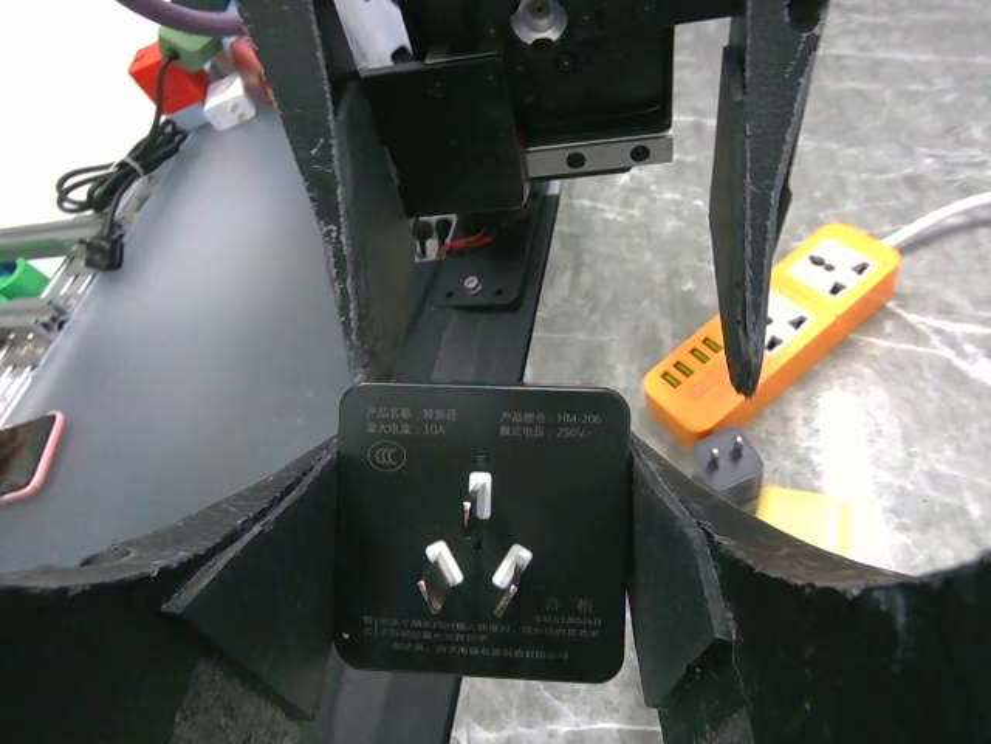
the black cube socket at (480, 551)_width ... 5.9 cm
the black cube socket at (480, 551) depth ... 12.0 cm
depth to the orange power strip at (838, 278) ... 34.1 cm
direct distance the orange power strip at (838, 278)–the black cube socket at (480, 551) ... 30.5 cm
